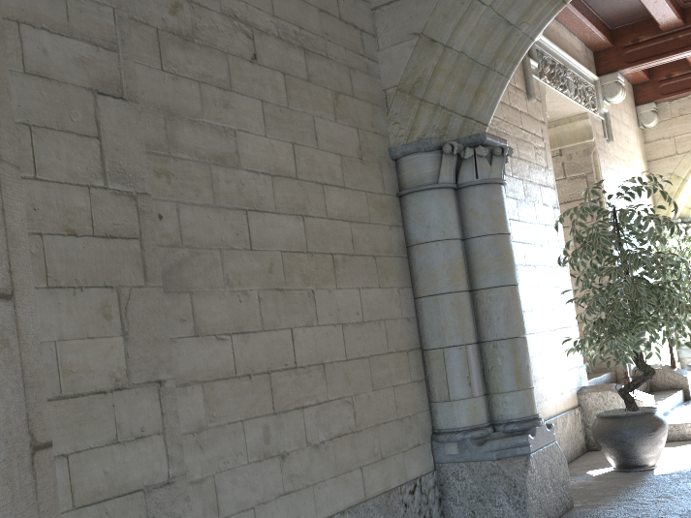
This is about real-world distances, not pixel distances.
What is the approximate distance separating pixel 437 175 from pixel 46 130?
1.97 meters

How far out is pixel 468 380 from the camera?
12.1 feet

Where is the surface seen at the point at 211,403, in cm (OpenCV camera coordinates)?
(-40, 43, 255)

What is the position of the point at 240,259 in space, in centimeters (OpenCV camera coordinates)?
(-34, 0, 280)

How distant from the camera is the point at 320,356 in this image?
310 centimetres

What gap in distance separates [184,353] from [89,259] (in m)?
0.42

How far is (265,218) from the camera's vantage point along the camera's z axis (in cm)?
296

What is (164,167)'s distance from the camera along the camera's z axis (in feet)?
8.41

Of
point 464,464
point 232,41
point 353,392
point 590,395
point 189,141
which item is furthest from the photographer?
point 590,395

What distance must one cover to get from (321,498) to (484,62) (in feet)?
6.68

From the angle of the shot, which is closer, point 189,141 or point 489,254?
point 189,141

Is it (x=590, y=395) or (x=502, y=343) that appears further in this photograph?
(x=590, y=395)

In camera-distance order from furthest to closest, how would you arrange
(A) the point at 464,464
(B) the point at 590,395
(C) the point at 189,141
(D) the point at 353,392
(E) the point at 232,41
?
(B) the point at 590,395, (A) the point at 464,464, (D) the point at 353,392, (E) the point at 232,41, (C) the point at 189,141

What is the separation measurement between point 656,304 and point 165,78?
323 cm

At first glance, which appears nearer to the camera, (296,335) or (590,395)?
(296,335)

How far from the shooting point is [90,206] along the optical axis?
228 cm

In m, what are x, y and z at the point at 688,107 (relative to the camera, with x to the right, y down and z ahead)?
(3.44, -1.51, 8.74)

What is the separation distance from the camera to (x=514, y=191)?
5226mm

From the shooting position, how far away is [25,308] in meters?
2.01

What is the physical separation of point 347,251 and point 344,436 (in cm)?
73

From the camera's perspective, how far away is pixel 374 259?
11.7ft

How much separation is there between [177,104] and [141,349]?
2.61 ft

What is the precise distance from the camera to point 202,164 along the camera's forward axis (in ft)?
8.91
